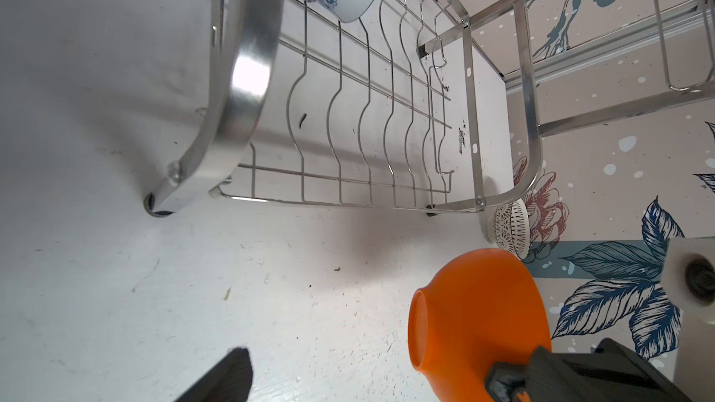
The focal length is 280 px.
Operator: How far does the TCP still need to travel forward to reach the level of the orange bowl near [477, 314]? A rough figure will do. Answer in a sentence.
Robot: The orange bowl is 5 cm ahead.
Operator: Determine how far the end effector tips are from the dish rack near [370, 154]. A rough figure will do. Tell me briefly.
Robot: Close to 25 cm.
Operator: Does reaching the orange bowl mean moving the hand left or right? Tell me briefly.
Robot: Hmm, right.
